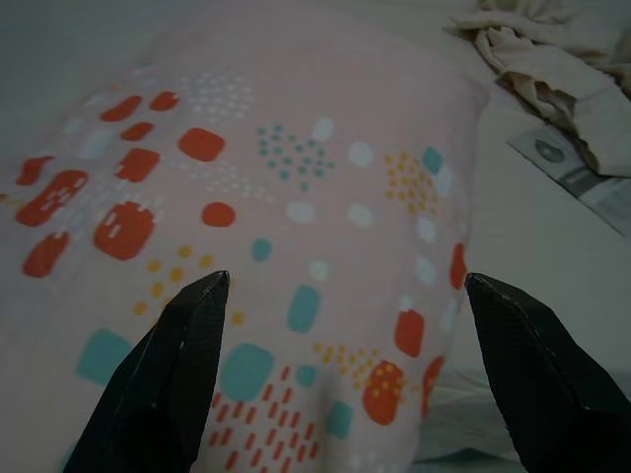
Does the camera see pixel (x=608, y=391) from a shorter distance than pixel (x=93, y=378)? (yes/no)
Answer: Yes
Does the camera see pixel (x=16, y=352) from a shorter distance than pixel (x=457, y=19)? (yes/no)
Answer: Yes
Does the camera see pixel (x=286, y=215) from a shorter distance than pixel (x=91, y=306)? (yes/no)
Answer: No
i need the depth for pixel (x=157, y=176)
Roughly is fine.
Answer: Close to 26 cm.
